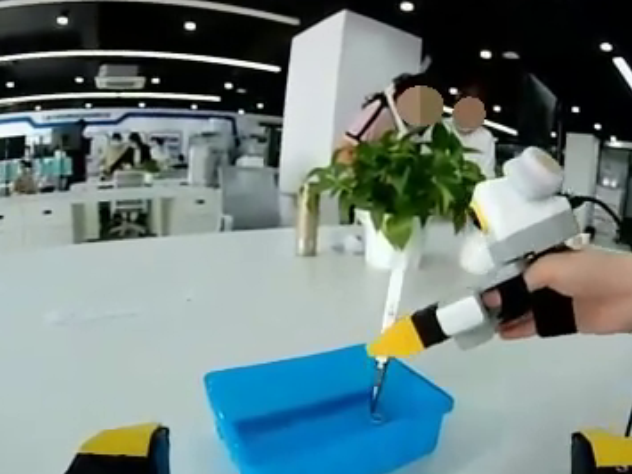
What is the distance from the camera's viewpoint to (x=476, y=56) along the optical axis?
342.5cm

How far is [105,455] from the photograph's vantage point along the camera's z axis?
0.251ft

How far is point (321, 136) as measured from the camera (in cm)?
317.7

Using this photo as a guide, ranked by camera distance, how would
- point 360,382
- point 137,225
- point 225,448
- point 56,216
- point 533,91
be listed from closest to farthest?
point 225,448, point 360,382, point 533,91, point 56,216, point 137,225

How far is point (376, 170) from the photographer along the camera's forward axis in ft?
2.511

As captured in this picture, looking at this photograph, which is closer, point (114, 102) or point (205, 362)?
point (205, 362)

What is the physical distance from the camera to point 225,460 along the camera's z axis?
25.5cm

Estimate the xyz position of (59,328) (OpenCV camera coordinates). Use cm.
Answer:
(-38.3, 12.6, 44.7)

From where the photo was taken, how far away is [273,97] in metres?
5.299

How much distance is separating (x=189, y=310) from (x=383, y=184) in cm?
45.5

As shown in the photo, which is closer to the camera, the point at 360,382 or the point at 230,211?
the point at 360,382

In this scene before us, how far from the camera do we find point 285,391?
31.6 cm

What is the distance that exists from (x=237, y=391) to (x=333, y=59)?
3171 mm

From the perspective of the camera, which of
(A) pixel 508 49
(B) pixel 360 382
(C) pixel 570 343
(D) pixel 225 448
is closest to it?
(D) pixel 225 448

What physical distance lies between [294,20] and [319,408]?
12.555 feet

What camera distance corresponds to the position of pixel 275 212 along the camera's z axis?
111.62 inches

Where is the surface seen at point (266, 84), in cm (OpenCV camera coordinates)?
(-77.3, -218.9, 510.0)

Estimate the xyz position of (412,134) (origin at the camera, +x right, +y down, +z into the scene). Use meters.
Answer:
(0.202, -0.223, 0.770)

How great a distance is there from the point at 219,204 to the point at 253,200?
0.844 ft

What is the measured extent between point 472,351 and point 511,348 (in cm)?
6.0

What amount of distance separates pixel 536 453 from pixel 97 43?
524.4cm

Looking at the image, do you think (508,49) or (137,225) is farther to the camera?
(137,225)

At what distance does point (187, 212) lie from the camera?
2828 mm
